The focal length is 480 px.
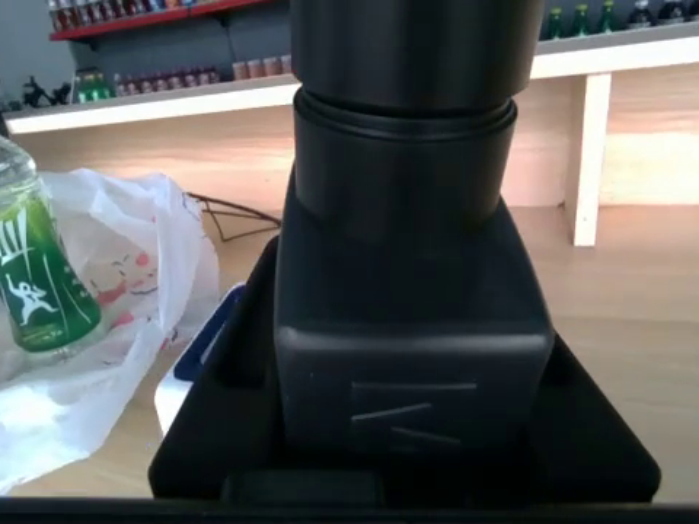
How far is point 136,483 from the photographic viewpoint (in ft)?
0.983

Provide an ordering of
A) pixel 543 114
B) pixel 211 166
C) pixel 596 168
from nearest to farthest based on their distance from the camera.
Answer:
pixel 596 168, pixel 543 114, pixel 211 166

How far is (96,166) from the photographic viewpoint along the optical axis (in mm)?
779

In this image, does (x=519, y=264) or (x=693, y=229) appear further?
(x=693, y=229)

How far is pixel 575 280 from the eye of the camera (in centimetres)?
42.7

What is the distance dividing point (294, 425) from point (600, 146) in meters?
0.451

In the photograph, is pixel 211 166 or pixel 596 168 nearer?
pixel 596 168

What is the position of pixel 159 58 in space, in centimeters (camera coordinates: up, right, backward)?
(87.3, -81.5, -204.2)

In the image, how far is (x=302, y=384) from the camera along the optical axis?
0.066 meters

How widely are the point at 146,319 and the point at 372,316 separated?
1.480ft

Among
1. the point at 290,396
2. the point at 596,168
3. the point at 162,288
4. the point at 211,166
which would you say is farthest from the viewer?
the point at 211,166

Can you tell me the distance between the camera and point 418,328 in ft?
0.206

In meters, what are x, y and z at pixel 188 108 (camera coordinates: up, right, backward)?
(0.175, -0.184, -0.545)

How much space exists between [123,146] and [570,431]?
0.798 meters

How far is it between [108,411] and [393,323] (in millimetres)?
275

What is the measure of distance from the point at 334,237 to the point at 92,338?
43.9 centimetres

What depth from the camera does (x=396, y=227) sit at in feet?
0.237

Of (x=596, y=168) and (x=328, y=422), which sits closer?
(x=328, y=422)

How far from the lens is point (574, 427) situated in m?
0.075

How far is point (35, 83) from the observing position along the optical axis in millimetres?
2089

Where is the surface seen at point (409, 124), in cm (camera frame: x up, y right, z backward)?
(1.8, 0.8, -6.4)

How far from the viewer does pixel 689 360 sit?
1.050 feet

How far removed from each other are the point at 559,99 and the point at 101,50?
214.2cm
